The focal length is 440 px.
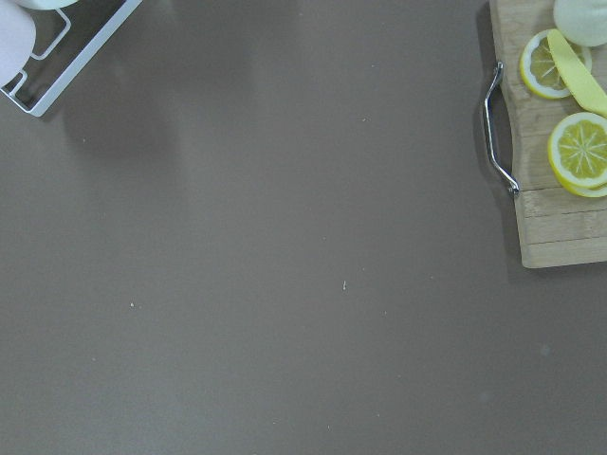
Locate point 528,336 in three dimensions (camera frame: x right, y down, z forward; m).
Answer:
(0.192, 0.091, 0.376)

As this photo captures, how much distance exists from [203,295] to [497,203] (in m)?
0.267

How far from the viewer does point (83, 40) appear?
0.394m

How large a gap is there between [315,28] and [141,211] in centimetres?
22.3

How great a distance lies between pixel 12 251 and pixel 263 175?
9.25 inches

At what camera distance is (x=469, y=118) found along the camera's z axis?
0.383 m

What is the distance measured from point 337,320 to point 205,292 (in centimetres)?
11.8

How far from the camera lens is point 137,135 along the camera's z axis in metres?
0.393

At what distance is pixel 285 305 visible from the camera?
38.4cm

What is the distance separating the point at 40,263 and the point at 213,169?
0.579 feet

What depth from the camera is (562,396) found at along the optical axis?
0.373 m

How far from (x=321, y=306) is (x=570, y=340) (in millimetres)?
214

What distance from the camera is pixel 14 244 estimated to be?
394 millimetres

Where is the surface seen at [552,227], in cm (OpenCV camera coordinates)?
(20.4, -0.3, 36.2)

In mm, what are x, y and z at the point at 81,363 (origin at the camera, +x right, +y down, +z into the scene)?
(-197, 118, 389)

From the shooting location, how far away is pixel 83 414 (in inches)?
15.26

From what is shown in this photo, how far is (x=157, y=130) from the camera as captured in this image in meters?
0.393

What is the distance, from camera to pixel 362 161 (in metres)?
0.385
